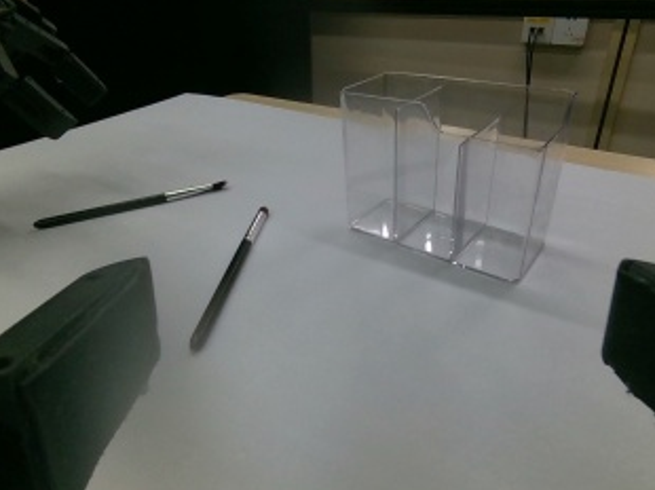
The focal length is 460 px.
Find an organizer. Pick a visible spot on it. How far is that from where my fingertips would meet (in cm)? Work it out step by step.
Where the fingertips would meet: pixel (373, 268), depth ≈ 11.2 cm
Organizer: pixel (455, 142), depth ≈ 25.3 cm
Ahead = object depth − fingertip depth = 25.3 − 11.2 = 14.1 cm
Right of the fingertips ≈ 5.6 cm
Down from the fingertips ≈ -6.1 cm
Straight-line distance = √(ahead² + right² + down²) = √(14.1² + 5.6² + (-6.1)²) = 16.4 cm
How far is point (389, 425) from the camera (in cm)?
19.8
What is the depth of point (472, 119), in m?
0.298
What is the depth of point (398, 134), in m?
0.272
